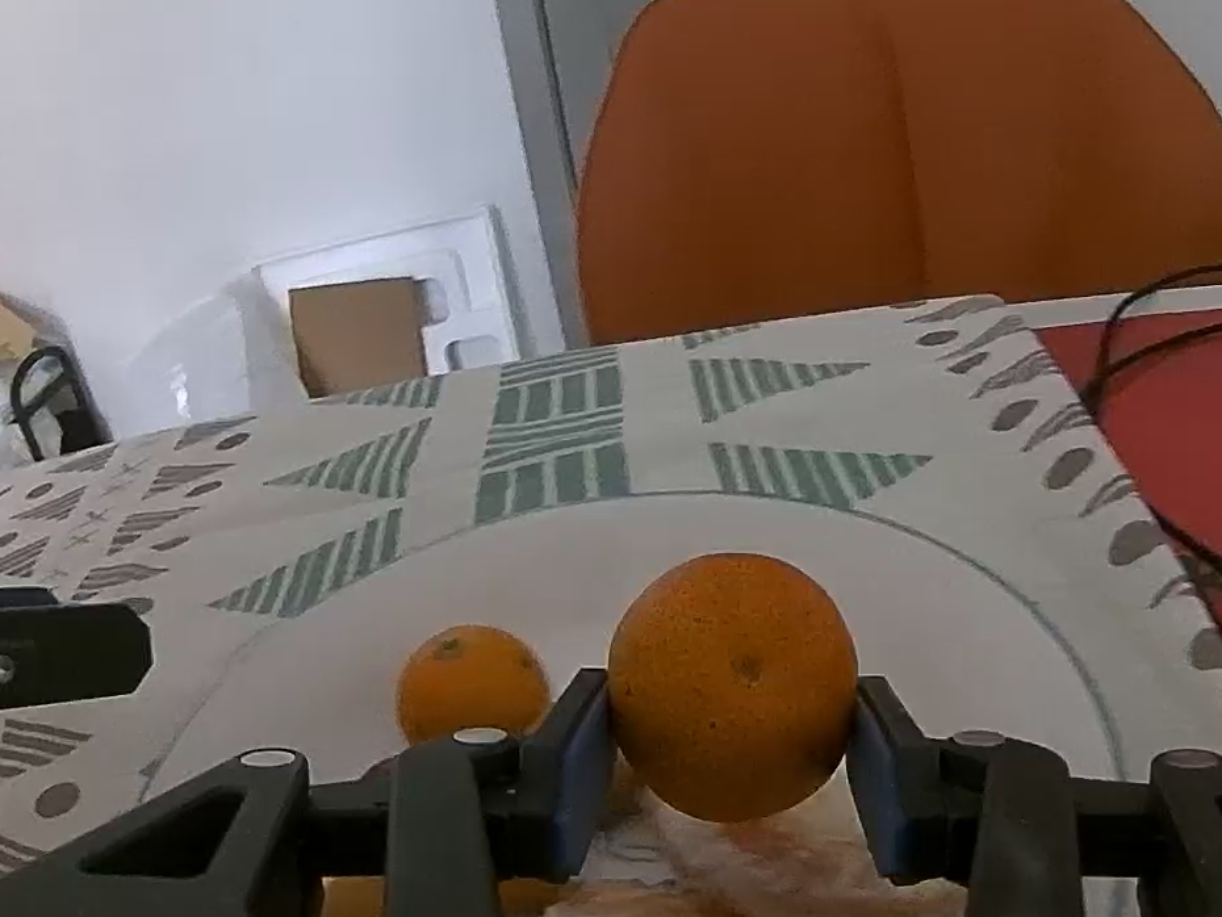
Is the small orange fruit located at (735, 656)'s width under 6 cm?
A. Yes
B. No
A. Yes
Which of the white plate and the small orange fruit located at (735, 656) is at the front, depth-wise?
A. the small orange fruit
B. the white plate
A. the small orange fruit
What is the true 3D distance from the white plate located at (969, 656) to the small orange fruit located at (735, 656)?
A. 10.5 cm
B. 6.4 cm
A. 10.5 cm
